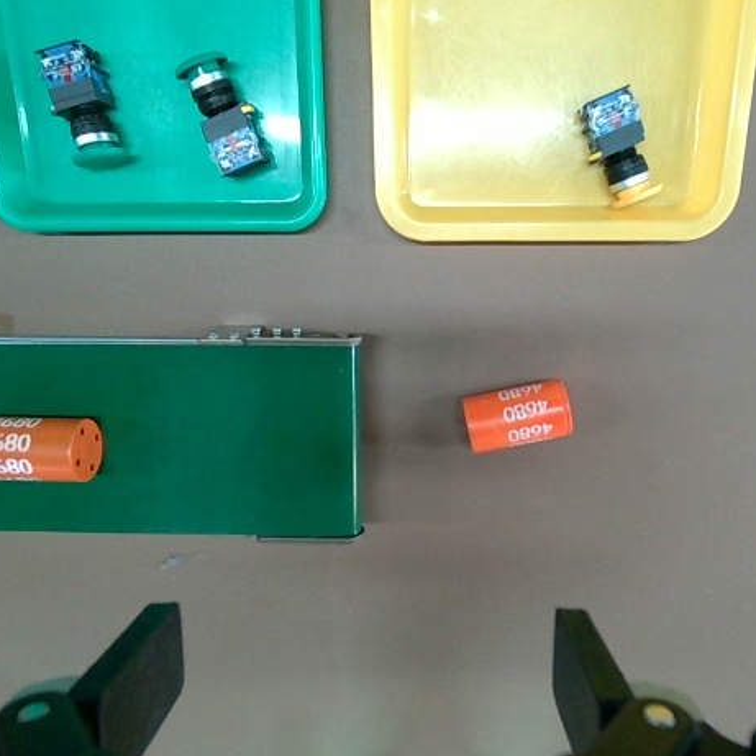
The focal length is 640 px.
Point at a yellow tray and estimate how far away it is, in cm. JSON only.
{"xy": [482, 79], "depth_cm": 46.4}
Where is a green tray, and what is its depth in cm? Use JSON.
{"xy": [169, 189], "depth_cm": 48.7}
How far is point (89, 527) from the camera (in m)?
0.487
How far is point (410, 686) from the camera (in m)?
0.613
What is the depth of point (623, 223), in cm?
47.1
